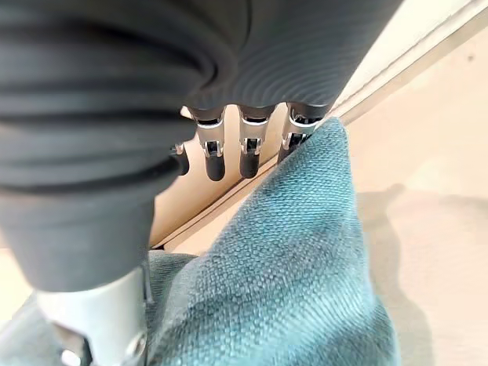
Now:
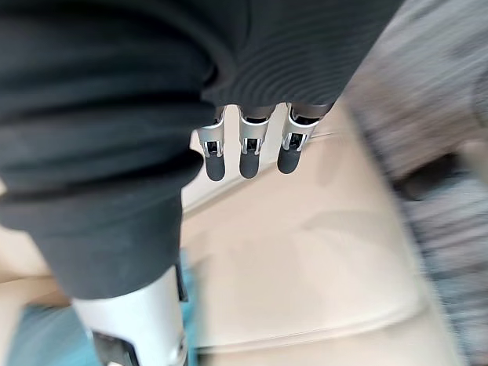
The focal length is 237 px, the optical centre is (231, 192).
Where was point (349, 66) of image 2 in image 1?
on the gripper
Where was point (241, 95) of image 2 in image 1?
on the gripper
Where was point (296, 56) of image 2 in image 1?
on the gripper
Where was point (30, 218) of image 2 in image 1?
on the gripper
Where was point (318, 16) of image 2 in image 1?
on the gripper
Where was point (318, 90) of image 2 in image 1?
on the gripper
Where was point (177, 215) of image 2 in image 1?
on the gripper
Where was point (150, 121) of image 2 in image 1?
on the gripper
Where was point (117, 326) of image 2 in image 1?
on the gripper
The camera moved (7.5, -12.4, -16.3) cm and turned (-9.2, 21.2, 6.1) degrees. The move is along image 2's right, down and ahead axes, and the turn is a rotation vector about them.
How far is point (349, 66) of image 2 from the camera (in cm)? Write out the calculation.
Match in image 1: it moves with the camera, so can't triangulate
Depth ≈ 7.5 cm
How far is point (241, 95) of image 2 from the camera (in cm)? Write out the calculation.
Match in image 1: it moves with the camera, so can't triangulate
Depth ≈ 7.7 cm
